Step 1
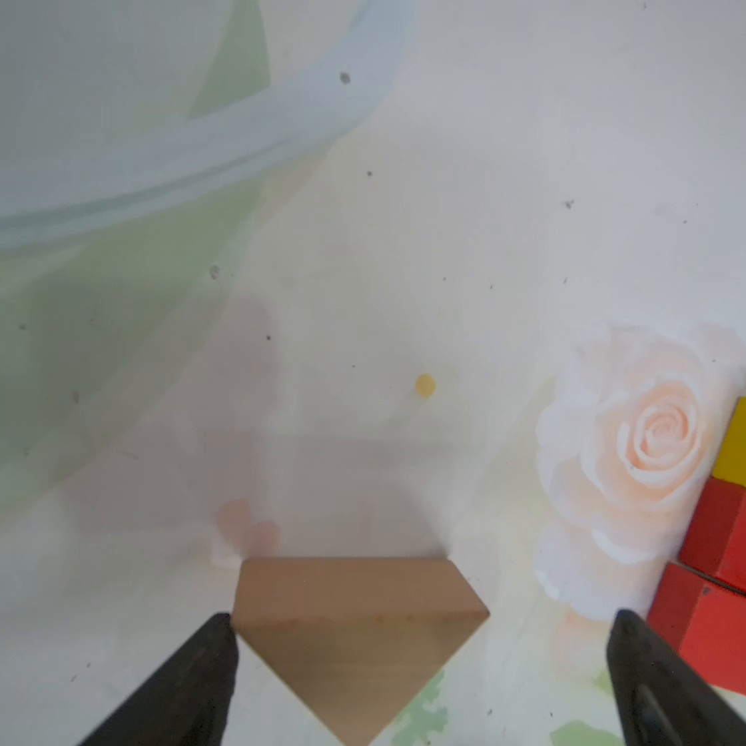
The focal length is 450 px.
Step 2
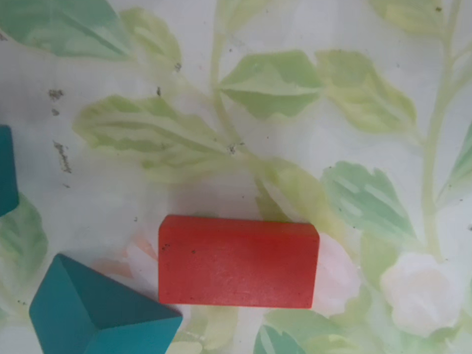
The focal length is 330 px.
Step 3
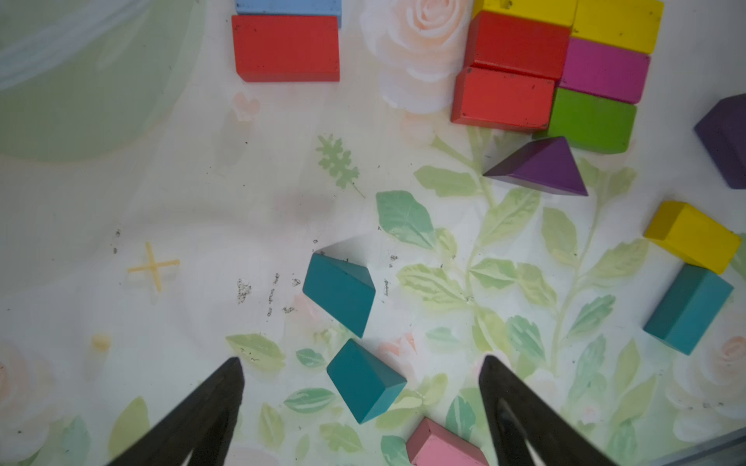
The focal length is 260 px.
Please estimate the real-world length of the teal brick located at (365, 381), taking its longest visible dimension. 2.0 inches
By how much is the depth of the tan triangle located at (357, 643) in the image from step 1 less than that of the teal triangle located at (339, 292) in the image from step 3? 2.7 inches
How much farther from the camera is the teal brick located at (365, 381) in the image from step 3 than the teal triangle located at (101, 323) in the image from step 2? 2.4 inches
